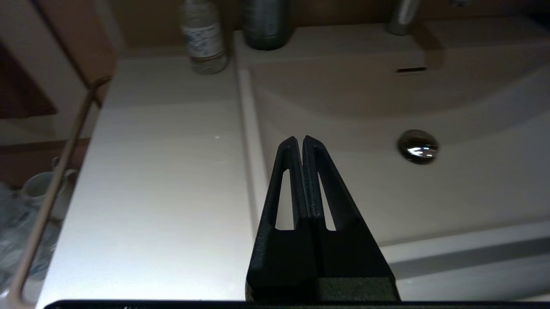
With x increasing rightward, is the step dx from the faucet to the image centre positive?
1. no
2. yes
1.
Suppose you trimmed away the left half of the picture. Would most of the faucet remain?
1. yes
2. no
1.
For a person standing where the camera is and facing the same way, which hand, right or left, is nearer to the chrome drain plug?
1. left
2. right
2.
When adding a border on one side to centre the basin at (455,210), which side is left without a border, left or right?
1. left
2. right
1.
